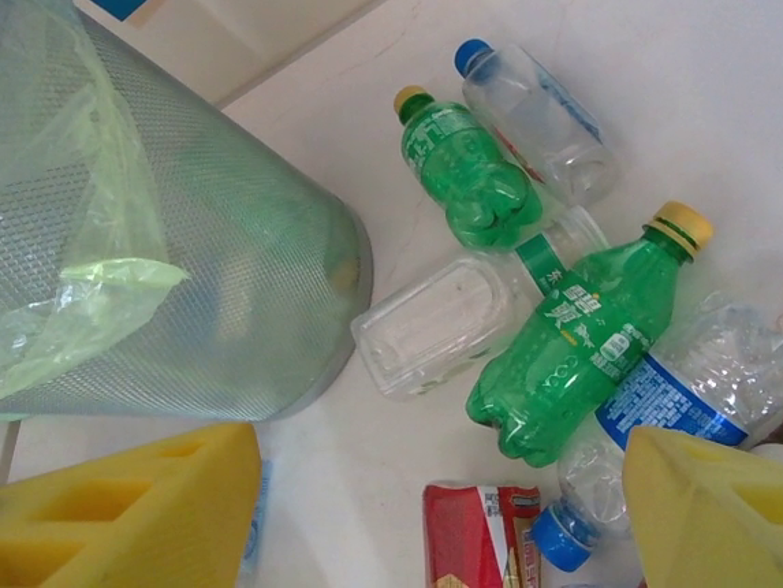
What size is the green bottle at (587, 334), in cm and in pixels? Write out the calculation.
Real span ≈ 15.8 cm
Endpoints: (497, 440), (693, 210)
Span in the image = √((693 − 497)² + (440 − 210)²) = 302 px
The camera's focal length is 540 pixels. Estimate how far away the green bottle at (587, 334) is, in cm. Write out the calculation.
Distance from the camera = focal length × real span ÷ span in the image = 540 × 15.8 ÷ 302 = 28.3 cm
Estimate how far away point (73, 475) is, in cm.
7.1
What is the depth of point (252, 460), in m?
0.092
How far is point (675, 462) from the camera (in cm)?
7.6
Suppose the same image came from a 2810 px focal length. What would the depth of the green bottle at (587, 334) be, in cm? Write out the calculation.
Distance from the camera = focal length × real span ÷ span in the image = 2810 × 15.8 ÷ 302 = 147.0 cm
